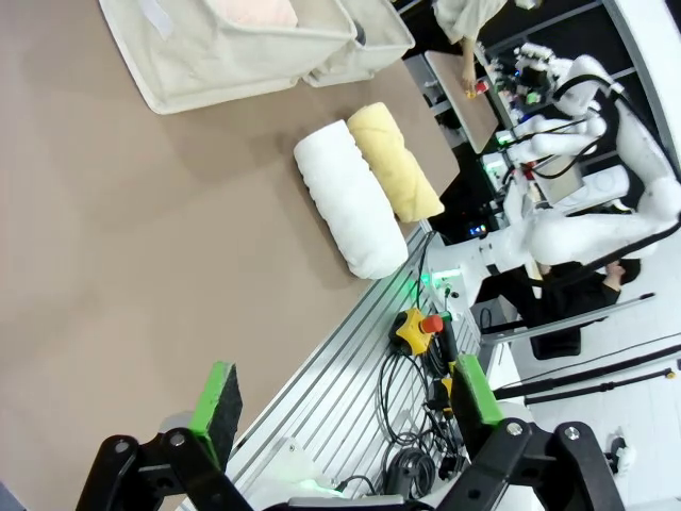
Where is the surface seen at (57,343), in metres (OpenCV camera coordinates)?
(-0.211, 0.061, 0.230)

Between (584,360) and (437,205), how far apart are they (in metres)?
2.52

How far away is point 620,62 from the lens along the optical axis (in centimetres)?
281.1

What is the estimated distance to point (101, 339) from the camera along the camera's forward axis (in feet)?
0.85

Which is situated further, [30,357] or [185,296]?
[185,296]

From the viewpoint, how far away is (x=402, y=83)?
0.95 m

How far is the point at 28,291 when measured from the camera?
0.22m

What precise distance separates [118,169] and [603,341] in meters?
3.15

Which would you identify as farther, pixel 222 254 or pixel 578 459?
pixel 222 254

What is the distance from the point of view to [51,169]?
10.09 inches

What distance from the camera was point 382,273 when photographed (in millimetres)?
511

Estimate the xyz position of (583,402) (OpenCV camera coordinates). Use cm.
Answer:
(164.6, 95.5, 212.8)

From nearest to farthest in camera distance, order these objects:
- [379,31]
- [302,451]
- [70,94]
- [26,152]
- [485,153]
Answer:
[26,152] → [70,94] → [302,451] → [379,31] → [485,153]

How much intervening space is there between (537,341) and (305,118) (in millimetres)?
2443

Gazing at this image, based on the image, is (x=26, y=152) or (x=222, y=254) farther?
(x=222, y=254)

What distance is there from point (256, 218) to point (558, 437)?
38.7 cm

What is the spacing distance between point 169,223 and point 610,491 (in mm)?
368

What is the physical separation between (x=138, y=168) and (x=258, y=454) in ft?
1.30

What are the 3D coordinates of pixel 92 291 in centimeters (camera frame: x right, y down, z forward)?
(-19.8, 2.4, 26.4)

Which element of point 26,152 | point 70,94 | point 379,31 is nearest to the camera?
point 26,152

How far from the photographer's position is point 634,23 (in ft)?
7.87

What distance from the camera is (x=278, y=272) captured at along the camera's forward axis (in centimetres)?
43.2

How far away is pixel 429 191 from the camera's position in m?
0.65
